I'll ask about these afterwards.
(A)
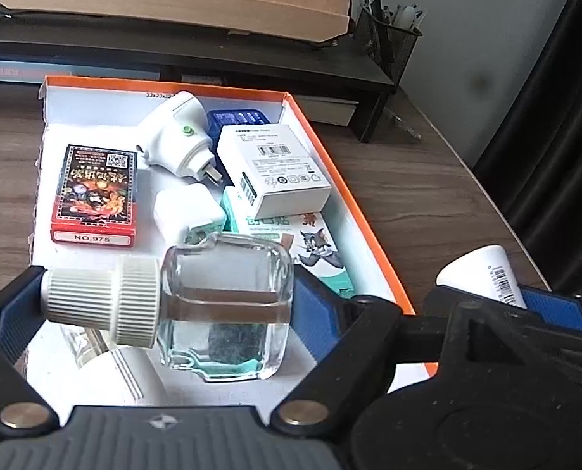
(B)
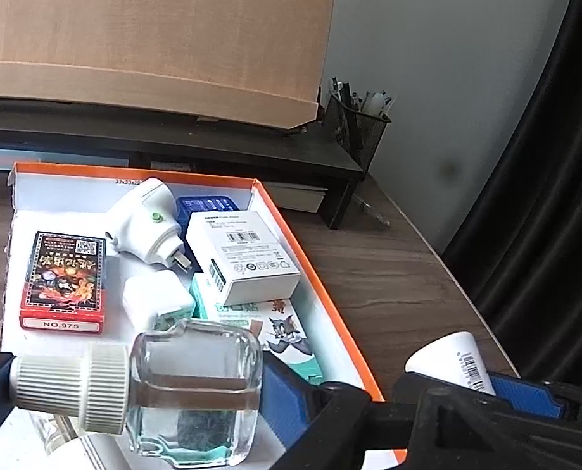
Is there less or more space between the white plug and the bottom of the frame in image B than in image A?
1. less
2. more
1
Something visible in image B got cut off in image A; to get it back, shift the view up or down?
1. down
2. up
2
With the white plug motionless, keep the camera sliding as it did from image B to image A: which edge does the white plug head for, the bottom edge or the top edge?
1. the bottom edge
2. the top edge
2
